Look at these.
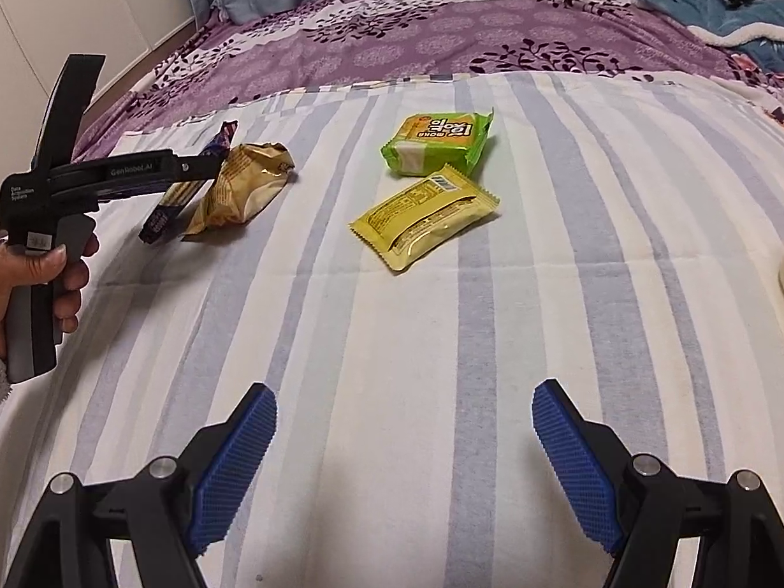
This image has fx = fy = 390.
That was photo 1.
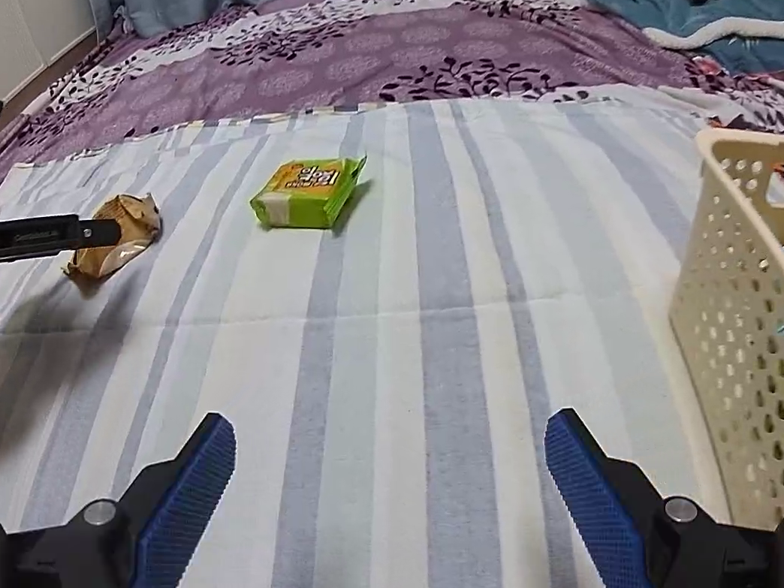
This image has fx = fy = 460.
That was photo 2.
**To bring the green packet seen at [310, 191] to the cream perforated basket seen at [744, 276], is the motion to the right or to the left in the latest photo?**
right

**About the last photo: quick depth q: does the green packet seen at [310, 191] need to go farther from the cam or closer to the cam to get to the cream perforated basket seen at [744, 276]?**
closer

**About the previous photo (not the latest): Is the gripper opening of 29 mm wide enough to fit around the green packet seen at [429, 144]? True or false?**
false

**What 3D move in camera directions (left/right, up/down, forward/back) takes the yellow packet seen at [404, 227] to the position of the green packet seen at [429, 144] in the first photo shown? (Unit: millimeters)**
17 mm right / 62 mm up / 32 mm forward

